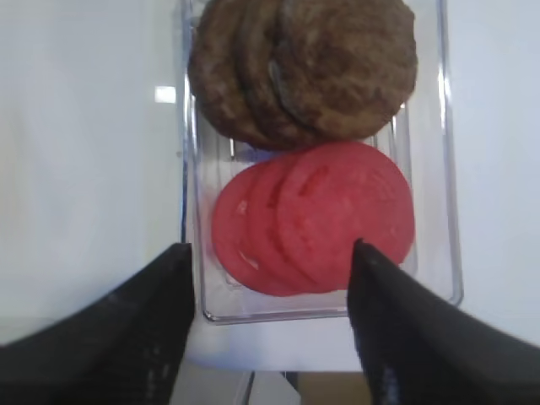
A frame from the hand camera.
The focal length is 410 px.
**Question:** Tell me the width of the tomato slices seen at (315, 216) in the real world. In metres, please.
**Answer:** ~0.082 metres

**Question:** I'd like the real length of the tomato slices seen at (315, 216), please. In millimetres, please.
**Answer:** ~118 millimetres

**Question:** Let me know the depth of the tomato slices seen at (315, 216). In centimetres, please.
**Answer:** ~23.2 centimetres

